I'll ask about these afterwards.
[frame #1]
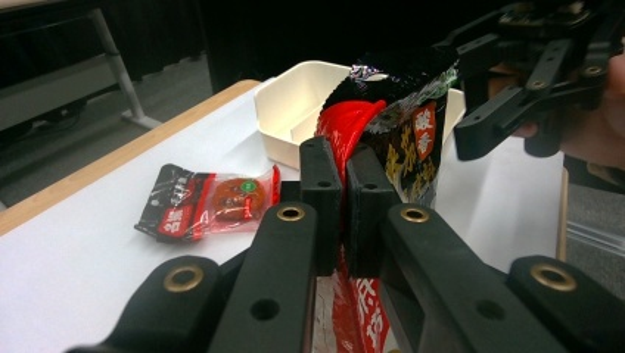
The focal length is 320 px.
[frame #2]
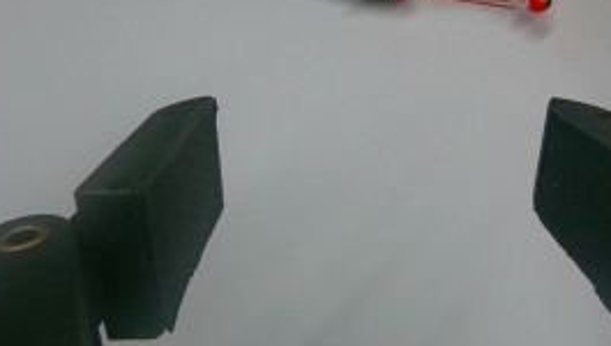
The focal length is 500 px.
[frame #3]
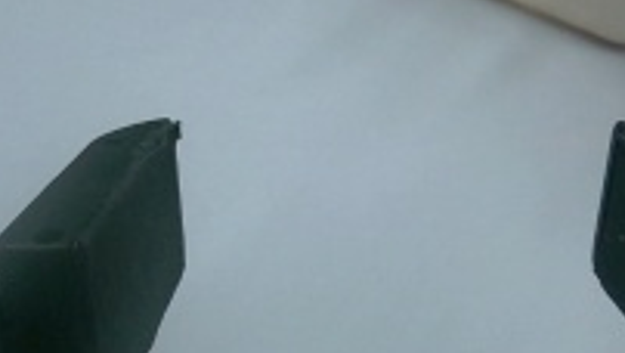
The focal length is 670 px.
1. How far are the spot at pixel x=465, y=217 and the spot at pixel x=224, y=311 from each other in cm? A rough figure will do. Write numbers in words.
ten centimetres
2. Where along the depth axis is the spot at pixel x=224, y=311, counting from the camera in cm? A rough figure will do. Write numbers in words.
twenty-three centimetres
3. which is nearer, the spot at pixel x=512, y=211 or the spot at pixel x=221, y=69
the spot at pixel x=512, y=211
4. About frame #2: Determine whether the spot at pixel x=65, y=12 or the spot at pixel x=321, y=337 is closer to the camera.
the spot at pixel x=321, y=337
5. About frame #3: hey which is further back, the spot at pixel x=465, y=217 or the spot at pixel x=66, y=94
the spot at pixel x=66, y=94
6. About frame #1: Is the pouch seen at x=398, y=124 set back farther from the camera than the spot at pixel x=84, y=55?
no
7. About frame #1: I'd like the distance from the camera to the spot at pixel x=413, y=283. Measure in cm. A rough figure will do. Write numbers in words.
six centimetres
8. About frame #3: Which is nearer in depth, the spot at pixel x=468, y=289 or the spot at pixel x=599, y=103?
the spot at pixel x=468, y=289
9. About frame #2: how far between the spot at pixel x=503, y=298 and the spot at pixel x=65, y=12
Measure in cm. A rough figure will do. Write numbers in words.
twenty-eight centimetres
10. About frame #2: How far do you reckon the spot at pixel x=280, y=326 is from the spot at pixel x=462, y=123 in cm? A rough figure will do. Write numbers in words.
fourteen centimetres
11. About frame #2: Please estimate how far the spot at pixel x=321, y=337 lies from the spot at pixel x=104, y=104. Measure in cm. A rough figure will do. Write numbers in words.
sixteen centimetres
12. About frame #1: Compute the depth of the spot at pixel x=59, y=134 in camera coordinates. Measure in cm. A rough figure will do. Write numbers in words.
one hundred seventy-four centimetres
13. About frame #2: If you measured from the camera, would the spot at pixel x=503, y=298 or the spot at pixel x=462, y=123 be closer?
the spot at pixel x=503, y=298
